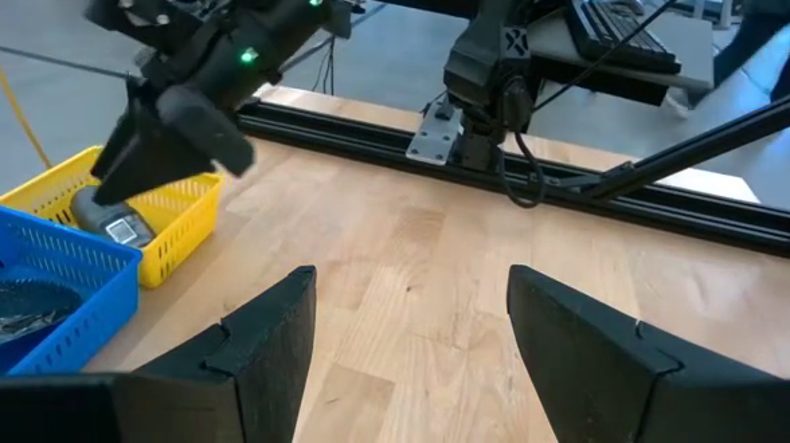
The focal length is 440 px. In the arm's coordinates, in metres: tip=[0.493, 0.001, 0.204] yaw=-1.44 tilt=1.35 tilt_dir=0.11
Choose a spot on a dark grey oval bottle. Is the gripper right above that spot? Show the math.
Dark grey oval bottle: at (106, 218)
Going straight down, the gripper lands: below the picture
Gap right in the picture: about -0.222 m
Gap up in the picture: about 0.222 m
Picture right, in the arm's axes = (cos(yaw), sin(yaw)) = (cos(-1.44), sin(-1.44)) = (0.130, -0.991)
Picture up, in the arm's axes = (-sin(yaw), cos(yaw)) = (0.991, 0.130)
Move = gap right * picture right + gap up * picture up = -0.222 * (0.130, -0.991) + 0.222 * (0.991, 0.130) = (0.191, 0.249) m
New position = tip + move = (0.493, 0.001) + (0.191, 0.249) = (0.684, 0.250) m
Length of the move = sqrt(0.191^2 + 0.249^2) = 0.314 m
Lined up (within 0.02 m)? 0.314 >= 0.02, so no
